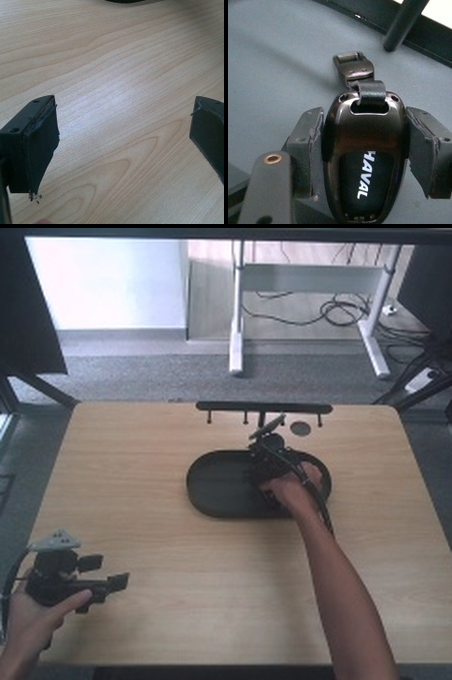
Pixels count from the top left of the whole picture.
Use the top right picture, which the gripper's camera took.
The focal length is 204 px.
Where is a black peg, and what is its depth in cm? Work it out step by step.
Location: (403, 23)
Opposite edges: (394, 17), (411, 28)
Span in pixels = sqrt((411 - 394)^2 + (28 - 17)^2) = 20 px
Actual span: about 1.2 cm
Distance from the camera = focal length * actual span / span in pixels = 204 * 1.2 / 20 = 12.2 cm
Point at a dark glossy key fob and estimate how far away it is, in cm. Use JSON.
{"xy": [364, 154], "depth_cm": 8.8}
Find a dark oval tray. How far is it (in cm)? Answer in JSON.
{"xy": [234, 70], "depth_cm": 14.3}
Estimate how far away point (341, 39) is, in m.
0.15
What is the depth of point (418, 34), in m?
0.14
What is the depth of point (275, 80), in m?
0.14
